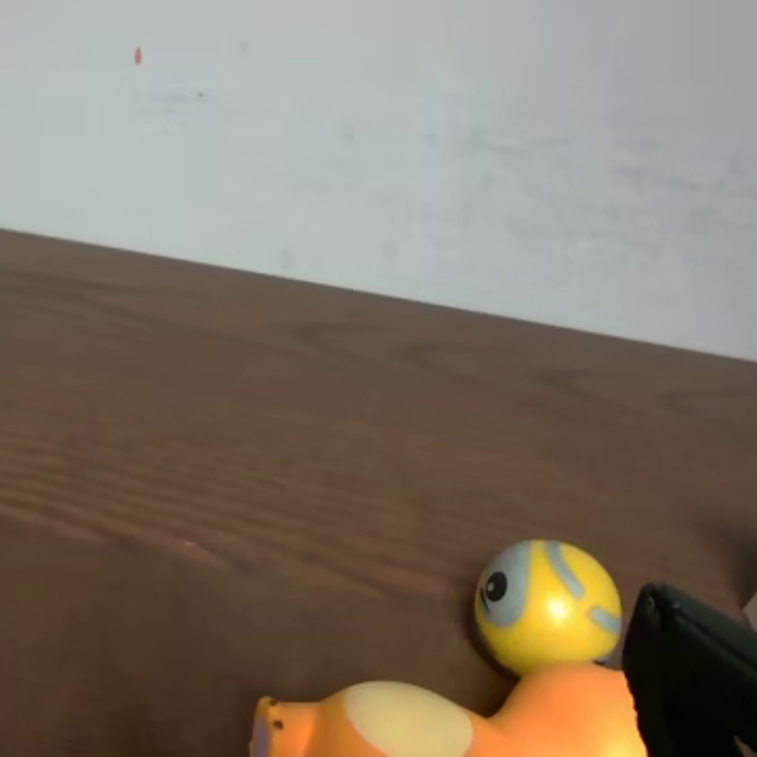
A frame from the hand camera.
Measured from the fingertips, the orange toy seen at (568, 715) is 6.4 inches away.
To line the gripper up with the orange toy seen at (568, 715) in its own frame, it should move 3.5 inches right and 4.6 inches down.
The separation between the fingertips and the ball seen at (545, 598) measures 8.0 inches.
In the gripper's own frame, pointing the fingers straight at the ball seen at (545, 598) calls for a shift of 3.9 inches right and 4.7 inches down.
